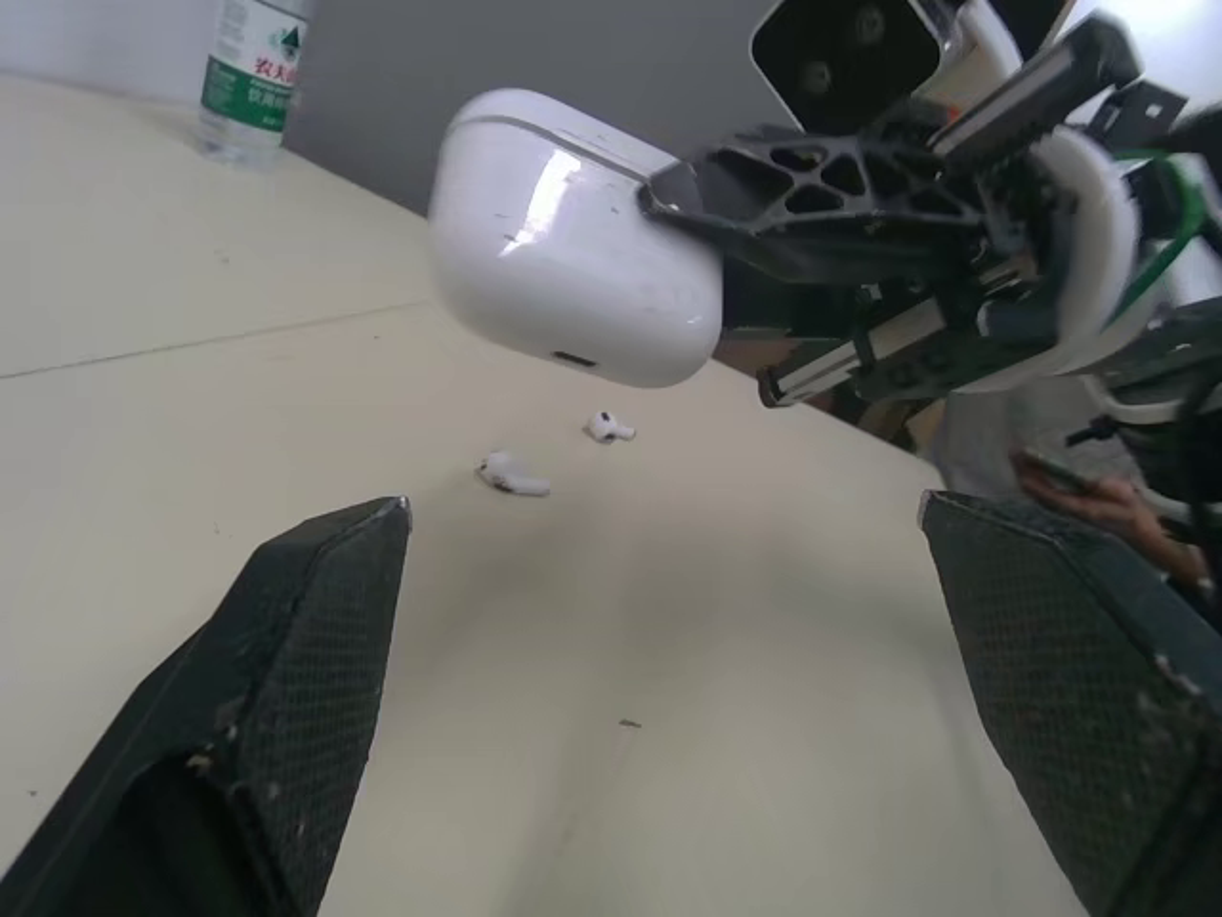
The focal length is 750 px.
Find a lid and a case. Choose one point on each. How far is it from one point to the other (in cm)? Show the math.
Lid: at (558, 123), depth ≈ 12.1 cm
Case: at (573, 241), depth ≈ 11.3 cm
Offset across the image ≈ 2.2 cm
Depth offset = 12.1 − 11.3 = 0.8 cm
Total distance = √(offset across the image² + depth offset²) = √(2.2² + 0.8²) = 2.3 cm
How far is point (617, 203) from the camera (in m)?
0.12
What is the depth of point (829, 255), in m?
0.14
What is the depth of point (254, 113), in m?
0.58
